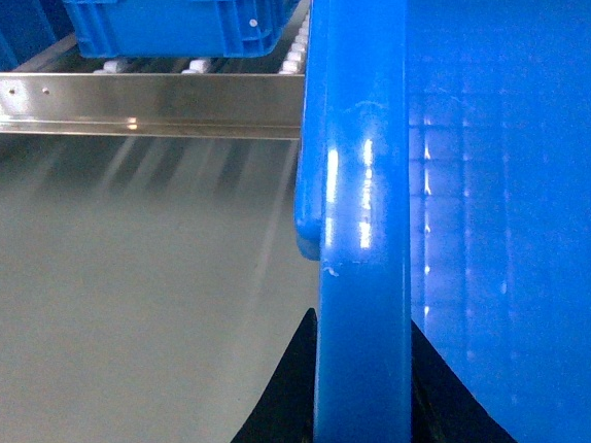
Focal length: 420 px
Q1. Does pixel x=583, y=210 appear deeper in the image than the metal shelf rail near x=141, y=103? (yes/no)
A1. no

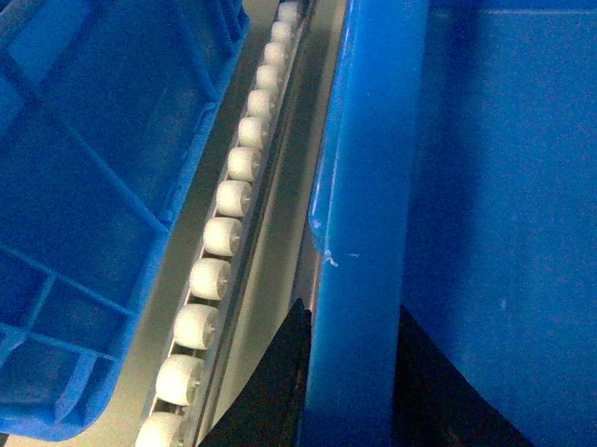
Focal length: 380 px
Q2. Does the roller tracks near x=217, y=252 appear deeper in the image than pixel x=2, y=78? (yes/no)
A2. yes

